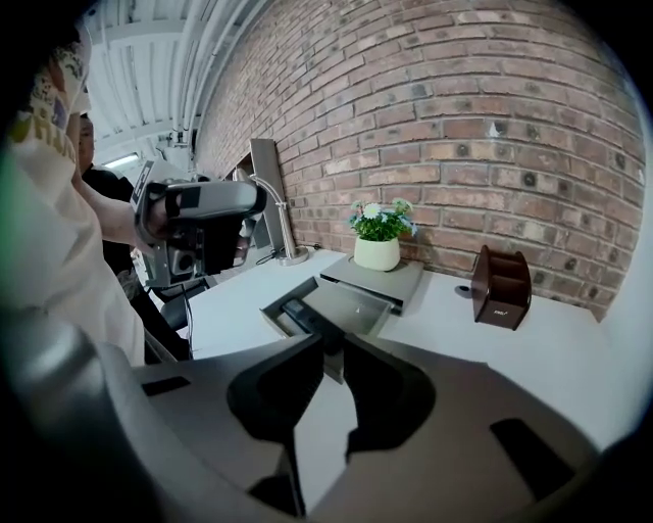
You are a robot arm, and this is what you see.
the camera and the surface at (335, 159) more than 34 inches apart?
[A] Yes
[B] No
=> [B]
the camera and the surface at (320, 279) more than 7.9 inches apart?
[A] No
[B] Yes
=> [B]
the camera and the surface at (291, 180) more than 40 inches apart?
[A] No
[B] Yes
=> [A]
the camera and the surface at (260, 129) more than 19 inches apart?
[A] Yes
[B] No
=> [A]
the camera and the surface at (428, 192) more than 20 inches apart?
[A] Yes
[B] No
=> [B]
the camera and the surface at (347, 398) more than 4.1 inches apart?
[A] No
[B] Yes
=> [B]
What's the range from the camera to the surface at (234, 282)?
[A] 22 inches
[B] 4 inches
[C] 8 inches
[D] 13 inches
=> [A]
